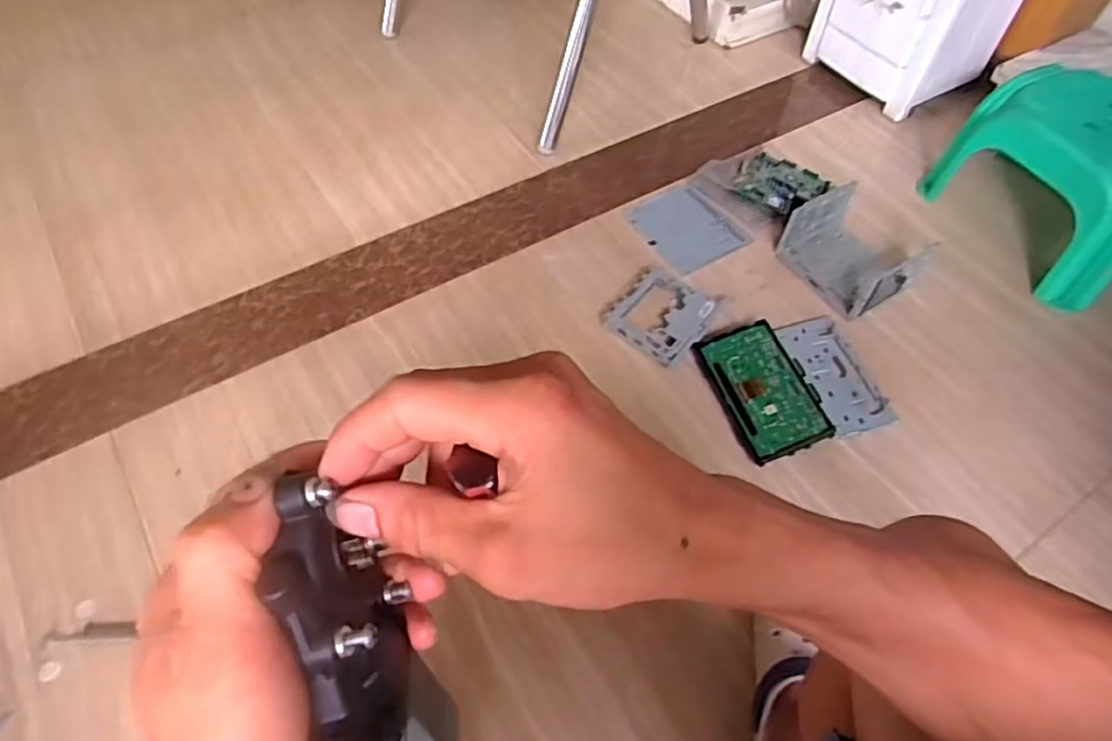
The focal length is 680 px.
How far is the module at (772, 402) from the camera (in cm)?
96.8
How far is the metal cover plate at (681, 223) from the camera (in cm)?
116.5
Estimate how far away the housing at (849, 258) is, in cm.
107.7
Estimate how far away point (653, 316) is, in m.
1.027
